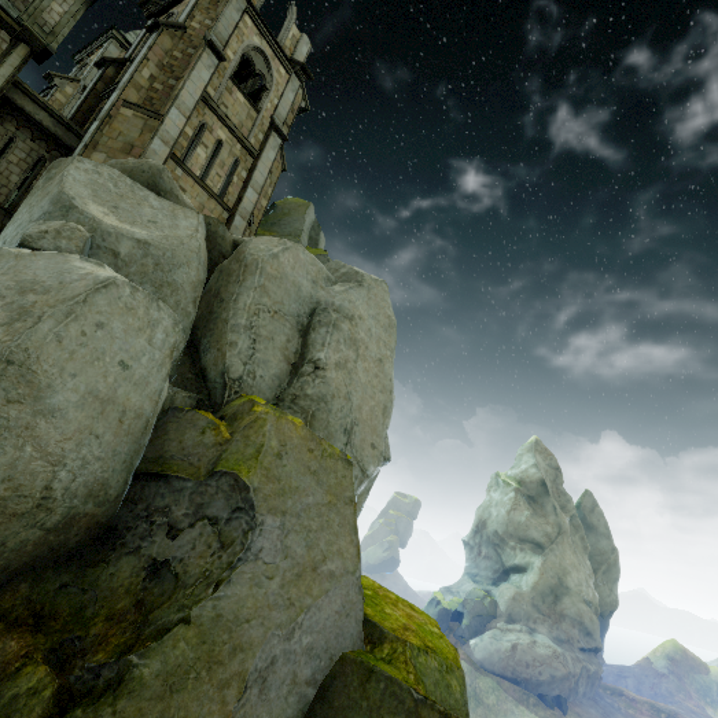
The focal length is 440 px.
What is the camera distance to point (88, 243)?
11109 mm

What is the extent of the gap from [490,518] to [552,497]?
8433 millimetres

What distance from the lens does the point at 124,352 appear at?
9164 mm

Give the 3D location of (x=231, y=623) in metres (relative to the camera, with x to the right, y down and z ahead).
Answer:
(-2.27, 4.80, 8.02)

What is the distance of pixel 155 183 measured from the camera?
1475cm

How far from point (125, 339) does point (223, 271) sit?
696 cm

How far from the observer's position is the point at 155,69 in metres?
18.9

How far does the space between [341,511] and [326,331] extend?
712 centimetres

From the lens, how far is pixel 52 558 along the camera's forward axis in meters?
8.50

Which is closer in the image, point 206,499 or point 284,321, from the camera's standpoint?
point 206,499

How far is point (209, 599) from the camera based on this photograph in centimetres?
812

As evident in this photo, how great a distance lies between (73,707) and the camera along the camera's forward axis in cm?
663

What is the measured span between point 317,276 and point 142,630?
1247 cm

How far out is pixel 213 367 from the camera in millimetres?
13878

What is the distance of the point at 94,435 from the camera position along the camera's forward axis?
28.4ft

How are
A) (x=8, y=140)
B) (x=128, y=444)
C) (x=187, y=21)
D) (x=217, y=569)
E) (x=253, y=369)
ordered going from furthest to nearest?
1. (x=187, y=21)
2. (x=8, y=140)
3. (x=253, y=369)
4. (x=128, y=444)
5. (x=217, y=569)

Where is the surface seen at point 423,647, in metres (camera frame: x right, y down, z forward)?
(1.56, 6.85, 10.16)

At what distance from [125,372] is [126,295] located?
1.54m

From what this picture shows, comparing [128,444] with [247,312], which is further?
[247,312]

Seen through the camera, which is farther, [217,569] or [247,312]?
[247,312]

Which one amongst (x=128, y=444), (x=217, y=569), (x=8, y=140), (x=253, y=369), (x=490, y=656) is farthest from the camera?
(x=490, y=656)

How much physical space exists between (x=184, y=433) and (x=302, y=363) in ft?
17.9

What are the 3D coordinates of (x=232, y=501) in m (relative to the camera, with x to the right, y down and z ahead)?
(-2.61, 3.01, 9.37)
